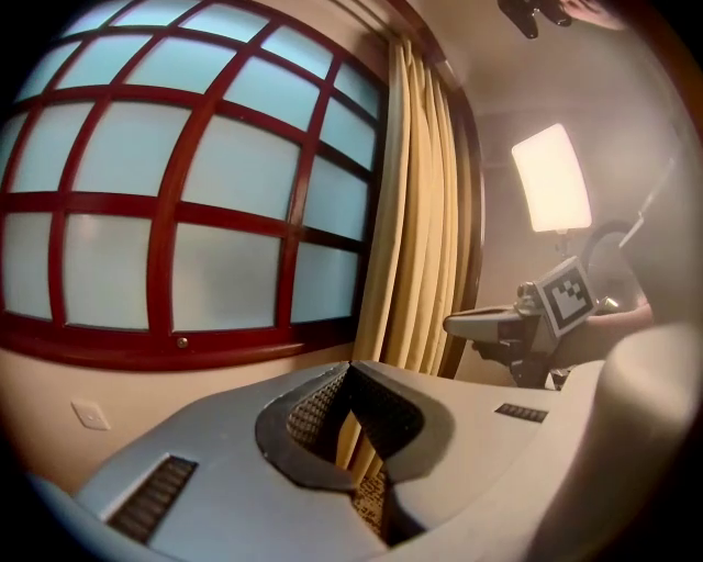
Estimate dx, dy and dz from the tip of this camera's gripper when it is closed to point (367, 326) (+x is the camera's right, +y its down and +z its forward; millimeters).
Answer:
(40, 72, 325)

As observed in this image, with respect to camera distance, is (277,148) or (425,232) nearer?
(277,148)

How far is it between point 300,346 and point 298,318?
77 millimetres

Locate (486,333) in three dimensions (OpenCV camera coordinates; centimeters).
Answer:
(16.0, 6.3, 15.8)

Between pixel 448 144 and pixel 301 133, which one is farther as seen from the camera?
pixel 448 144

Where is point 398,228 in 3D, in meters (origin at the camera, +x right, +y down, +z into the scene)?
(0.120, -0.128, 0.393)

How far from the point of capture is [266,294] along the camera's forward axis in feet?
1.222

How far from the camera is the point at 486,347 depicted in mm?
173

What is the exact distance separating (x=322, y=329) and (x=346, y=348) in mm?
146

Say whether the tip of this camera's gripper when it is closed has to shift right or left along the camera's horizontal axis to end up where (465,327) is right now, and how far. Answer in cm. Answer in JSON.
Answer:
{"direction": "right", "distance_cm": 13.4}

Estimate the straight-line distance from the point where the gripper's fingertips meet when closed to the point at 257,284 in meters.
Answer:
0.334

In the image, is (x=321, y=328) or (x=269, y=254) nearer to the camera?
(x=269, y=254)

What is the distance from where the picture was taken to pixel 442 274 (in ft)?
1.880

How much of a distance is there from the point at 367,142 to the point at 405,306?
1.961ft

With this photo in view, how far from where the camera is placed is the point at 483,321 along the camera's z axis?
16.0 centimetres

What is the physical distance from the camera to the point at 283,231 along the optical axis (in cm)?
37.7

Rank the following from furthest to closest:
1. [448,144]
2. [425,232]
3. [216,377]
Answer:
[448,144]
[425,232]
[216,377]

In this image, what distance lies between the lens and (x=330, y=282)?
1.629 feet

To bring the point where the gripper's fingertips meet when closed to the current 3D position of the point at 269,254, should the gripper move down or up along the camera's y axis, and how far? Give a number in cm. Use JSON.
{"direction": "up", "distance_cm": 11.4}

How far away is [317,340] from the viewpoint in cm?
47.5

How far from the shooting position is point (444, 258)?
0.570m

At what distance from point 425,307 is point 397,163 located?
45.7 cm

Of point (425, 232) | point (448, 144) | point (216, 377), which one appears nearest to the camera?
point (216, 377)

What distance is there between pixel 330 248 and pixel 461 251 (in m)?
0.610

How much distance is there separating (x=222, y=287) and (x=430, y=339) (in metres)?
0.690

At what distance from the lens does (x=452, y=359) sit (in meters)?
0.685

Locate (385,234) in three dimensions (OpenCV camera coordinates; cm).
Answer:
(9.1, -11.9, 41.6)
